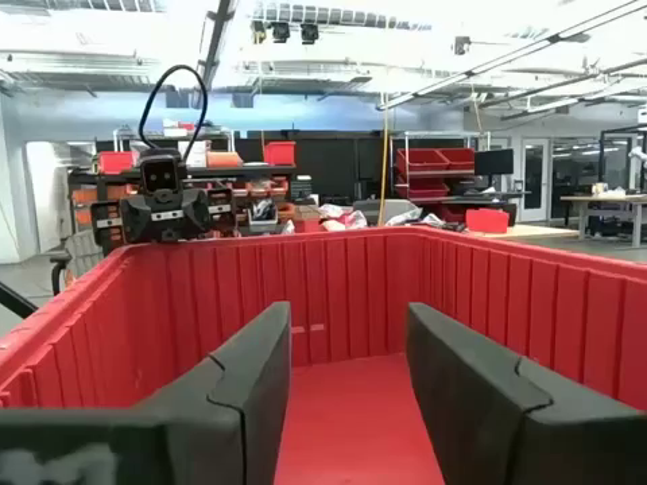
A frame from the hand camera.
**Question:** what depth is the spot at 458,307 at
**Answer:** 56.3 centimetres.

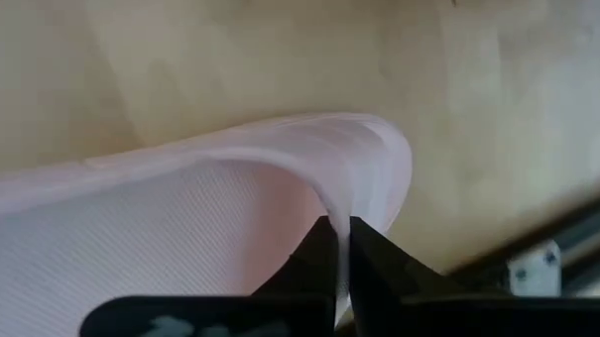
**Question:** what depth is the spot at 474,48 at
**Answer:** 21.5 centimetres.

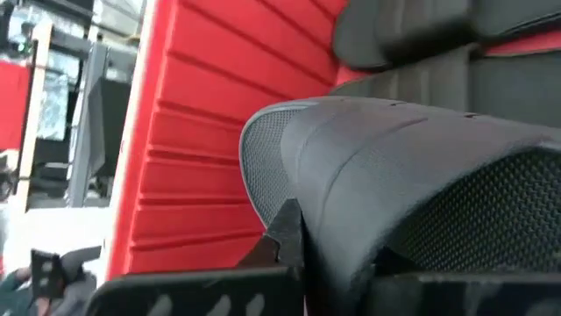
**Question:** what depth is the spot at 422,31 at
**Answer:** 21.6 centimetres.

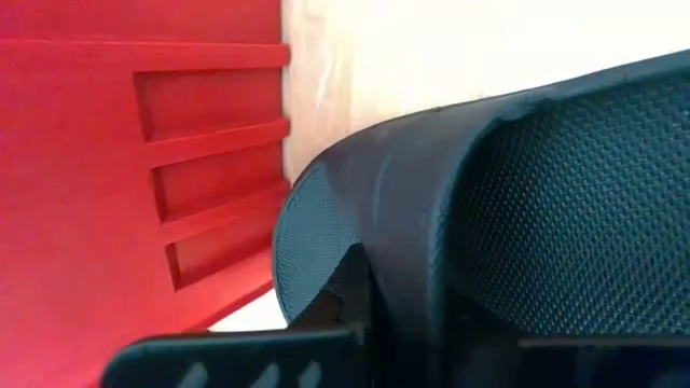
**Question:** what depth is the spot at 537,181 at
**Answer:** 9.5 centimetres.

